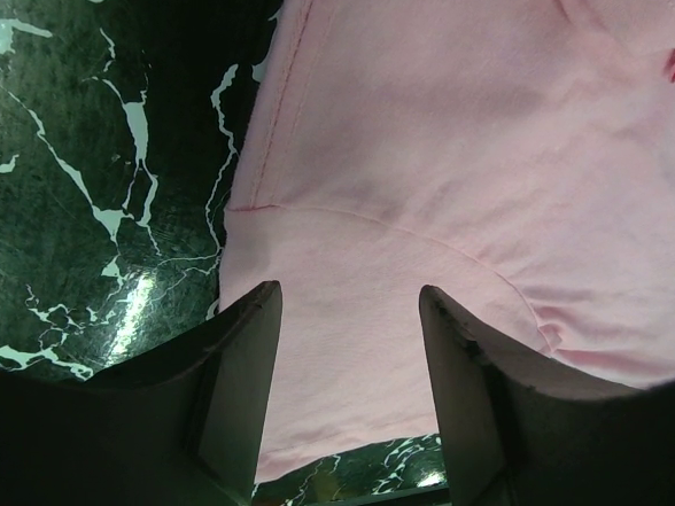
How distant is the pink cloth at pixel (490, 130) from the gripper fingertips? 77mm.
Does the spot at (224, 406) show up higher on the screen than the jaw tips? No.
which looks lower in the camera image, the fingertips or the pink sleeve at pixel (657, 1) The fingertips.
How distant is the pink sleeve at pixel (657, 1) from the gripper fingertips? 128mm.
